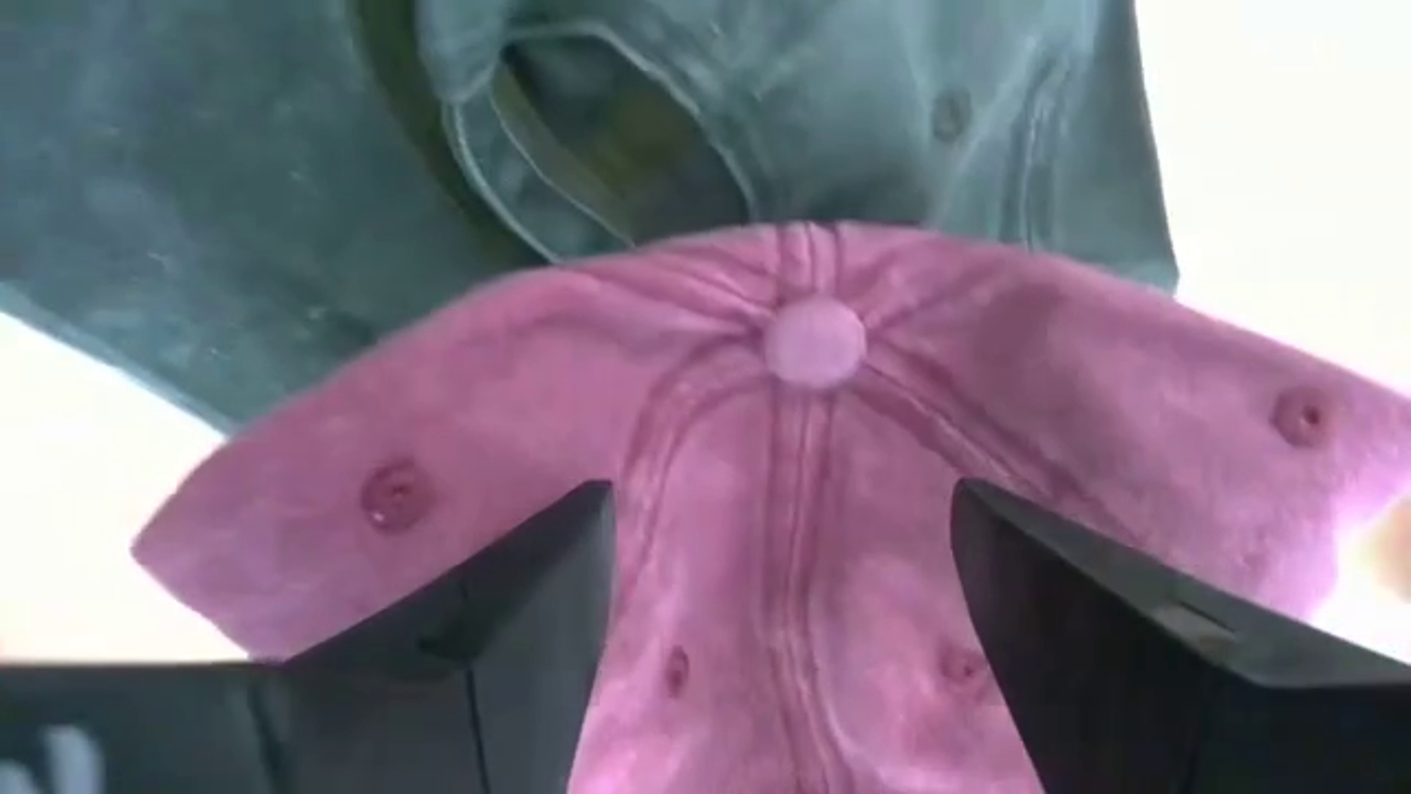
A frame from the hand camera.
In the real scene, the top button at (816,338) and the green cap at (728,111) are separated by 5.1 cm, point to point.
The top button at (816,338) is roughly 1.6 cm across.
From the lens, the green cap at (728,111) is about 13.6 cm away.
